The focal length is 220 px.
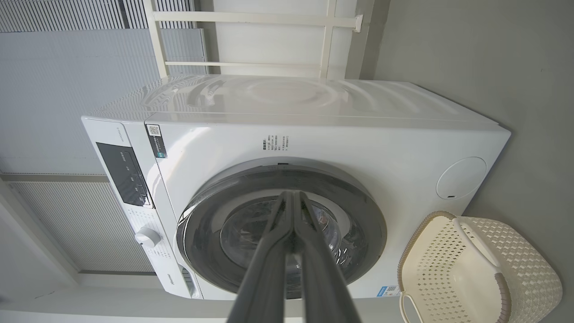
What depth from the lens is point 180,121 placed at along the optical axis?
0.37 m

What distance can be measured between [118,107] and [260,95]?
0.891 feet

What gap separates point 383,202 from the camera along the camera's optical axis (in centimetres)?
46.4

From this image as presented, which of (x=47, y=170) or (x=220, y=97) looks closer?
(x=220, y=97)

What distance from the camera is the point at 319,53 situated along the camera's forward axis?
100.8 centimetres

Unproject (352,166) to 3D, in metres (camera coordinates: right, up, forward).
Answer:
(0.122, -0.010, 0.411)

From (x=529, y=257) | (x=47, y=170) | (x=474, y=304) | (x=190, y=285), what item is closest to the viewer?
(x=529, y=257)

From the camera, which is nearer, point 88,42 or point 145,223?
point 145,223

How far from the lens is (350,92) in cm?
52.7

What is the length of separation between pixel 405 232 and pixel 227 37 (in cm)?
98.0

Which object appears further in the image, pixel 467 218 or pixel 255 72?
pixel 255 72

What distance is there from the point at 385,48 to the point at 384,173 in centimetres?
71.6

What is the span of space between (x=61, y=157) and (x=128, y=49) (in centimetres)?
72.3

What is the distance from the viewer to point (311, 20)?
0.92 m

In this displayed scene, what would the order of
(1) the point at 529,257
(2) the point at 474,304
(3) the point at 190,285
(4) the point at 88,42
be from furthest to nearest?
(4) the point at 88,42
(3) the point at 190,285
(2) the point at 474,304
(1) the point at 529,257

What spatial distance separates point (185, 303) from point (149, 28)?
143.4 centimetres

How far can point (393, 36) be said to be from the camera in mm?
831

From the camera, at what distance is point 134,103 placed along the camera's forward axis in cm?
42.5

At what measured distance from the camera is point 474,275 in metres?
0.50

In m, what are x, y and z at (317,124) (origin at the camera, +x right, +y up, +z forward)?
(0.052, 0.061, 0.373)

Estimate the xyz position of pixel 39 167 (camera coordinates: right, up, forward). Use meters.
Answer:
(-1.346, -0.037, 1.134)

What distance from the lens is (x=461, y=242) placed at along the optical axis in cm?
47.9

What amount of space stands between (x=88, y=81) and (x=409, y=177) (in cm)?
129.0
